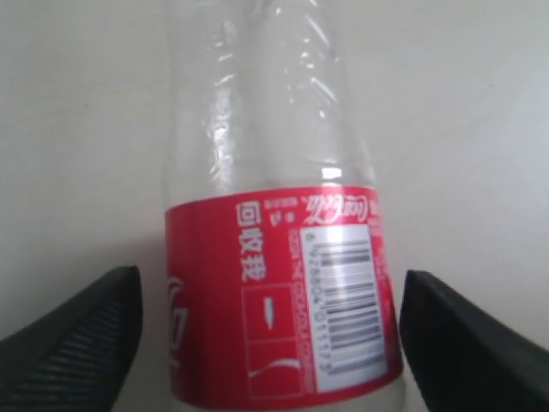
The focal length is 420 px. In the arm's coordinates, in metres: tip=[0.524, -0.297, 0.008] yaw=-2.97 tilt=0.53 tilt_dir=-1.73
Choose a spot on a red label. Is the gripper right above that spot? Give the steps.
Red label: pixel (275, 293)
Going straight down, the gripper lands at: (278, 299)
Gap right in the image ≈ -0.006 m
Gap up in the image ≈ 0.004 m
Image right, in the arm's axes = (cos(yaw), sin(yaw)) = (cos(-2.97), sin(-2.97)) = (-0.985, -0.171)
Image up, in the arm's axes = (-sin(yaw), cos(yaw)) = (0.171, -0.985)
Move = gap right · image right + gap up · image up = -0.006 · (-0.985, -0.171) + 0.004 · (0.171, -0.985) = (0.007, -0.003) m
New position = tip + move = (0.524, -0.297) + (0.007, -0.003) = (0.531, -0.300) m
Distance to move = √(0.007² + (-0.003)²) = 0.008 m
Lined up (within 0.02 m)? 0.008 < 0.02, so yes
